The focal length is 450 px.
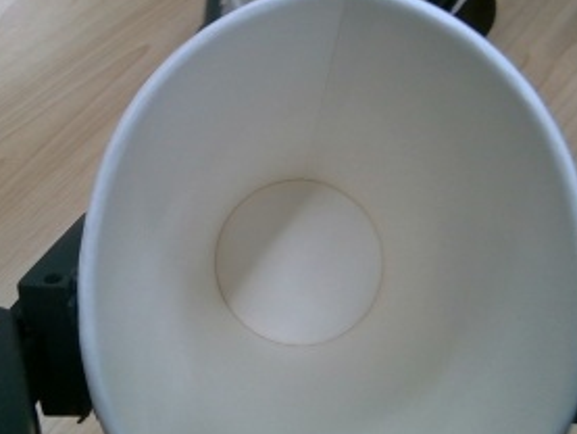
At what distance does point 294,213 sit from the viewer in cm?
13.3

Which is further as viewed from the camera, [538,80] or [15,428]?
[538,80]

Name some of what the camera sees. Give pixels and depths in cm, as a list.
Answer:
- cup (336, 245): 13.2 cm

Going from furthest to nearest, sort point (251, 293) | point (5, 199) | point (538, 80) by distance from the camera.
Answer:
1. point (538, 80)
2. point (5, 199)
3. point (251, 293)

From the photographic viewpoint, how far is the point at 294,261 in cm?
13.4

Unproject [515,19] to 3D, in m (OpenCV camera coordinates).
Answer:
(0.141, -0.123, 0.298)

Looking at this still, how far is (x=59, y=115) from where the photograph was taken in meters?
0.20

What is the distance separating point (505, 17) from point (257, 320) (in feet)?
0.88

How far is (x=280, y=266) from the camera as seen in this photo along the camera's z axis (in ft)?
0.44

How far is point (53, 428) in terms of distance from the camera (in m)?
0.16

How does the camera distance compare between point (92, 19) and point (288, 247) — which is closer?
point (288, 247)

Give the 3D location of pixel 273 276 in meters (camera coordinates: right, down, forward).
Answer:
(-0.005, 0.017, 0.133)

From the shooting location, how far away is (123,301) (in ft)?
0.24

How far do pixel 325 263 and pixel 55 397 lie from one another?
81 mm

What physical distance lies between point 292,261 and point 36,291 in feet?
0.26

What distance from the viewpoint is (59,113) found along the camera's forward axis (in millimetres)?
205

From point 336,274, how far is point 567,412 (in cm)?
6.9

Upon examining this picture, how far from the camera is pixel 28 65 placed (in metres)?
0.21
